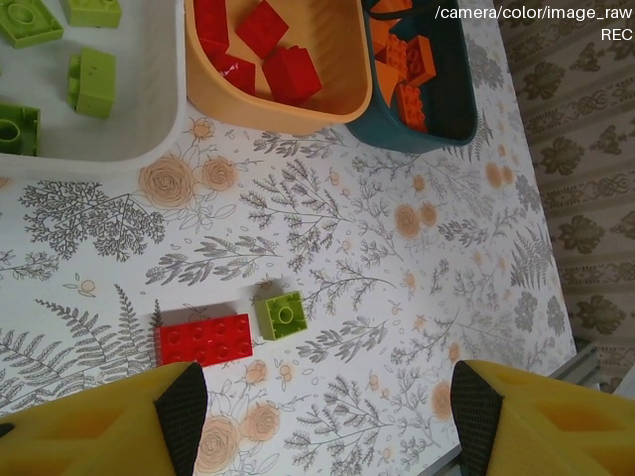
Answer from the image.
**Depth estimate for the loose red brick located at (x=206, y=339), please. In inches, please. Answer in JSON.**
{"value_in": 10.4}

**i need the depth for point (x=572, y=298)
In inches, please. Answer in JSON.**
{"value_in": 26.9}

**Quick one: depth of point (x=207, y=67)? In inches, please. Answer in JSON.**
{"value_in": 9.8}

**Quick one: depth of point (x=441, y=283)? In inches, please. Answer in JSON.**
{"value_in": 17.8}

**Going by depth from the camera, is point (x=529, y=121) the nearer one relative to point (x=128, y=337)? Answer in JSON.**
{"value": false}

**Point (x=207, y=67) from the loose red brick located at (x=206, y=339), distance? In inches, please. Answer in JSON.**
{"value_in": 7.1}

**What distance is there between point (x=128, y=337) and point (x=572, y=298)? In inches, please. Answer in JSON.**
{"value_in": 28.4}

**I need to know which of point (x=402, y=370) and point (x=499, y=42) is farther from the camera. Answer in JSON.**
{"value": "point (x=499, y=42)"}

